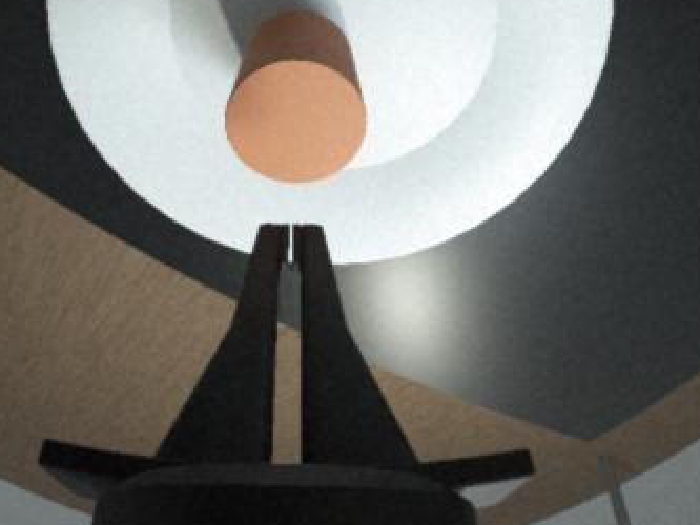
> The spot at (431, 116) vs the spot at (282, 133), which is nearer the lens?
a. the spot at (431, 116)
b. the spot at (282, 133)
b.
> The cylinder @ (297, 99) vs the spot at (497, 421), which is nearer the lens?
a. the spot at (497, 421)
b. the cylinder @ (297, 99)
b.
> The spot at (534, 316) vs the spot at (650, 74), which is nearer the lens?
a. the spot at (534, 316)
b. the spot at (650, 74)
b.
> The spot at (324, 45) vs the spot at (421, 49), which is nearer the lens?
a. the spot at (324, 45)
b. the spot at (421, 49)
a.
> If you stretched a string from the cylinder @ (297, 99) straight to the spot at (431, 116), how long would it be?
a. 3.7 inches
b. 7.1 inches
a.
> How far would I have to move to get from the spot at (421, 49) to the spot at (650, 74) in a straight line?
a. 2.5 inches
b. 5.4 inches
b.
